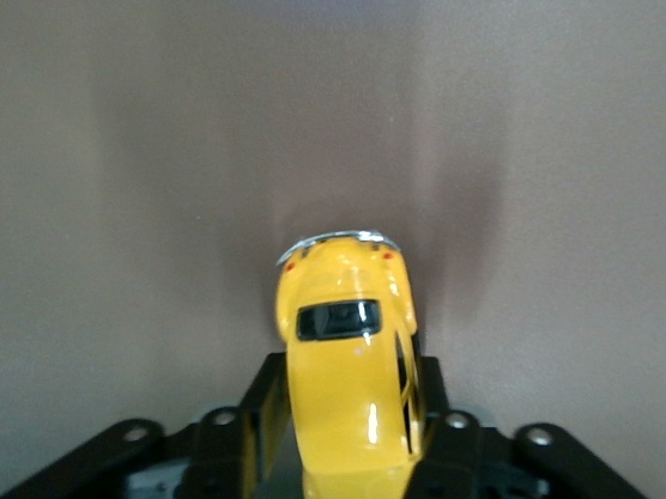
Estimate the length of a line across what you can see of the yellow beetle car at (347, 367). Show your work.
Actual size: about 3.9 cm
Edges: (288, 377), (414, 357)
Size in the image = sqrt((414 - 288)^2 + (377 - 357)^2) = 128 px
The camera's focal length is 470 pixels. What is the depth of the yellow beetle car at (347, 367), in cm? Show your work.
Depth = focal length * actual size / size in the image = 470 * 3.9 / 128 = 14.3 cm
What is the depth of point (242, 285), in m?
0.169
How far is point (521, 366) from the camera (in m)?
0.169
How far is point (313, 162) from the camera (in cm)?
16.1
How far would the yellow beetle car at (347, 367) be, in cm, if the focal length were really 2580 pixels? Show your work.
Depth = focal length * actual size / size in the image = 2580 * 3.9 / 128 = 78.6 cm
